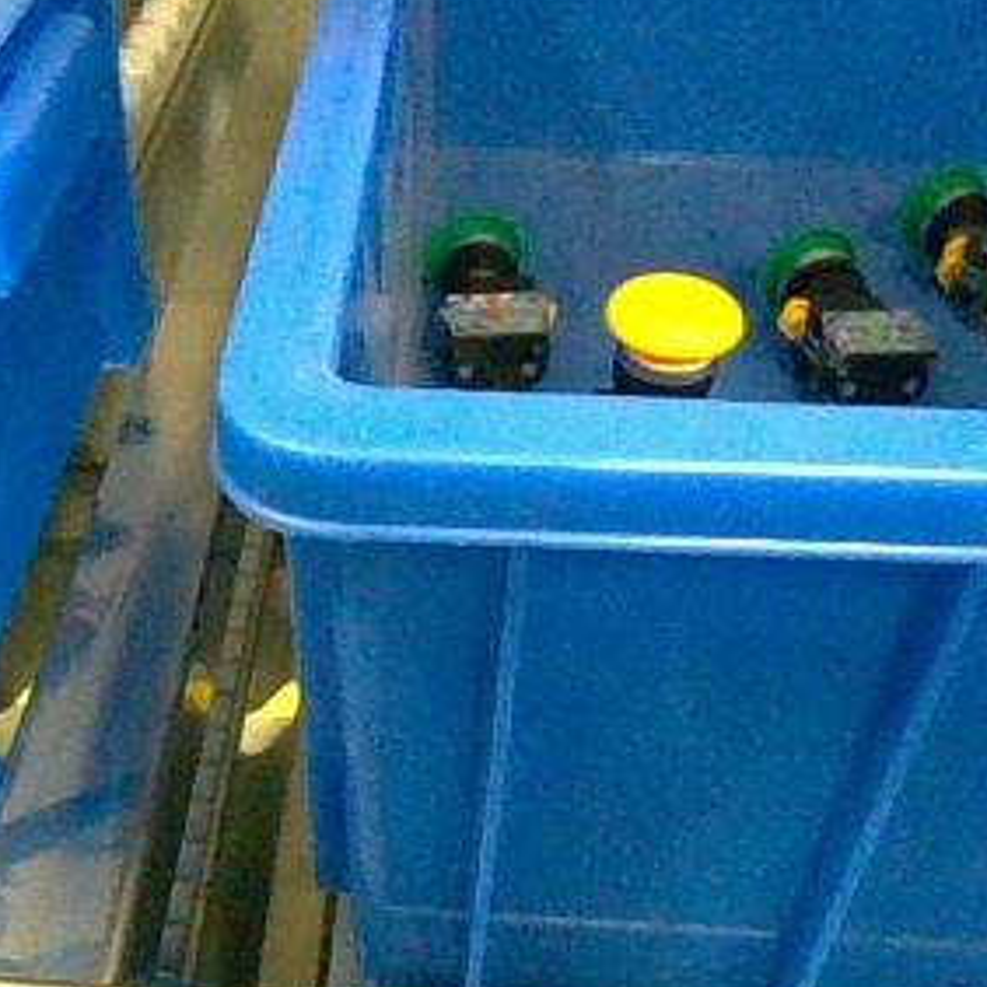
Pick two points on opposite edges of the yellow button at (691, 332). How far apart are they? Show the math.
True span ≈ 4.3 cm
Opposite edges: (607, 332), (747, 332)
Apparent span = 747 − 607 = 140 px
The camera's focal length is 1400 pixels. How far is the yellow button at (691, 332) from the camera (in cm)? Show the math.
Depth = focal length × true span / apparent span = 1400 × 4.3 / 140 = 43.0 cm
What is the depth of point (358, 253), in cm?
23.5
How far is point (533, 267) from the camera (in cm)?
55.1
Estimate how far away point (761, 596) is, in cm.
20.3
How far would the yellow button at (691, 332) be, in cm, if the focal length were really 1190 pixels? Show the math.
Depth = focal length × true span / apparent span = 1190 × 4.3 / 140 = 36.5 cm
